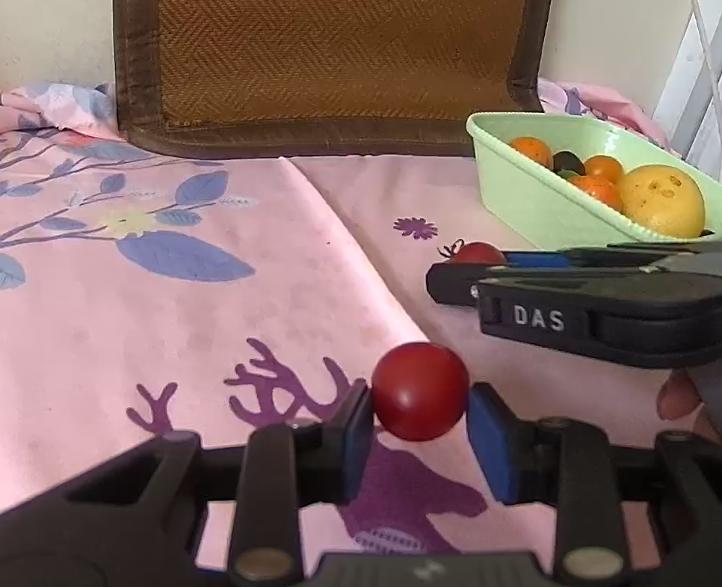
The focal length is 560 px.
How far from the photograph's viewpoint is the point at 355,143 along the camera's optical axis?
411 mm

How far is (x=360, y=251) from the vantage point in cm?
27.3

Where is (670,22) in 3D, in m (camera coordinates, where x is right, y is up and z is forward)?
(0.382, 0.341, 0.561)

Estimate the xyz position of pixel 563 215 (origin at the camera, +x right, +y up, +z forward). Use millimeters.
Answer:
(112, 43, 291)

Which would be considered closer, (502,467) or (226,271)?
(502,467)

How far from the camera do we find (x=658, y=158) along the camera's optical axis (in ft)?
1.277

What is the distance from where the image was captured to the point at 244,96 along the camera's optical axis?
0.428m

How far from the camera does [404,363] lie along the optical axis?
0.498 feet

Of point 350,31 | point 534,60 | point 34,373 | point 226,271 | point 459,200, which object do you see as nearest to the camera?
point 34,373

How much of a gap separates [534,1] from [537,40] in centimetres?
4.2

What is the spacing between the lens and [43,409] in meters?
0.177

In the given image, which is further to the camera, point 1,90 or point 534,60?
point 534,60

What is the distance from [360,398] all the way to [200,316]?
0.114 meters

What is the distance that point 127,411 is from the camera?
7.32 inches

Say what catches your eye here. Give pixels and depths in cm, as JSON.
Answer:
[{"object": "smooth red tomato", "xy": [416, 387], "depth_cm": 14.7}, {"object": "bowl", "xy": [532, 202], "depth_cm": 31.2}, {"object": "pink floral cloth", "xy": [115, 321], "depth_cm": 22.0}]

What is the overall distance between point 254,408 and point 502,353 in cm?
11.3

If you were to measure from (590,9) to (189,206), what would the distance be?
48.0 cm

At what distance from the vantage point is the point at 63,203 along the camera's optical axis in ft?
0.940
